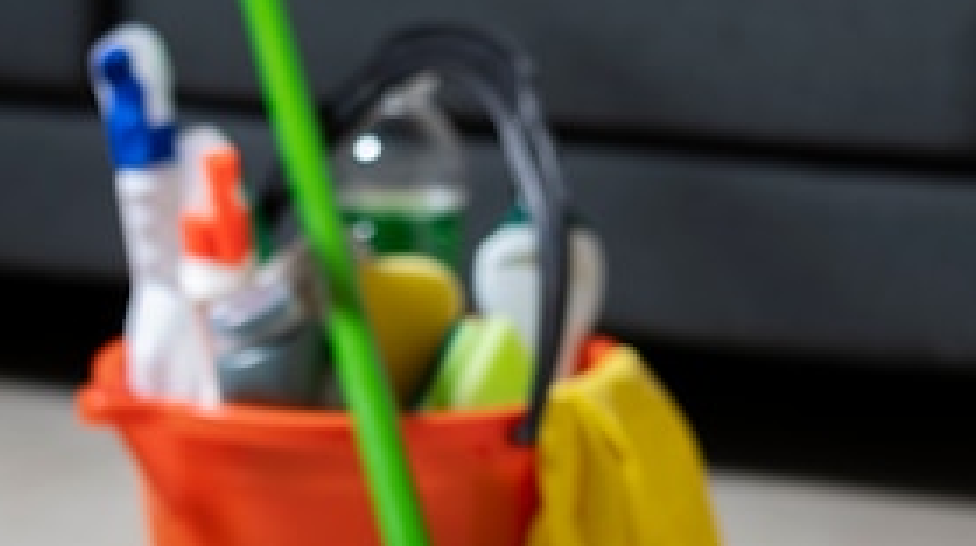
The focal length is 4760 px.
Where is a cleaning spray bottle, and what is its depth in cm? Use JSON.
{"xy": [145, 201], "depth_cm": 268.1}
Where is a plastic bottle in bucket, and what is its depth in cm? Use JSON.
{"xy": [407, 176], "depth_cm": 296.0}
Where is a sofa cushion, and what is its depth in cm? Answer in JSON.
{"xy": [648, 1], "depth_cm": 339.7}
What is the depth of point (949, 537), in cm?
342.2
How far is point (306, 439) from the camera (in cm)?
260.7
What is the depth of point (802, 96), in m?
3.353
